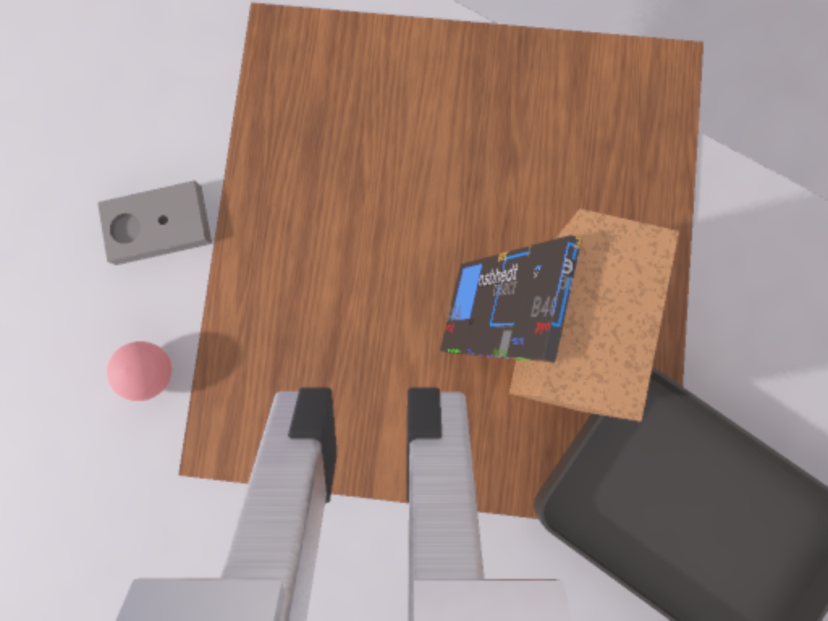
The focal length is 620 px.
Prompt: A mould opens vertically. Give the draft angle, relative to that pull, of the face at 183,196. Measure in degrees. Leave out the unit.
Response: 90

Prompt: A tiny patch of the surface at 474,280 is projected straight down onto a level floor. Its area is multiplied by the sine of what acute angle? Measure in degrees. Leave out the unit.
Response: 21

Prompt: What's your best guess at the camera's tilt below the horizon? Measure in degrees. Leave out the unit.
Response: 83

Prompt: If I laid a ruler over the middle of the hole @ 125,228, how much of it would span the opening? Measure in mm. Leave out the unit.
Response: 22

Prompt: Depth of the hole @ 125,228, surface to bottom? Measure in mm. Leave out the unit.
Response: 6

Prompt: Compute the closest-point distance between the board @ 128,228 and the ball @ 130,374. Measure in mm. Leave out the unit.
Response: 61

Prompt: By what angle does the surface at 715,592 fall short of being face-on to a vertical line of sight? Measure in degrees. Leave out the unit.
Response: 0

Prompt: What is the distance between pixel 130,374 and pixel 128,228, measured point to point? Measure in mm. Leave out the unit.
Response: 110

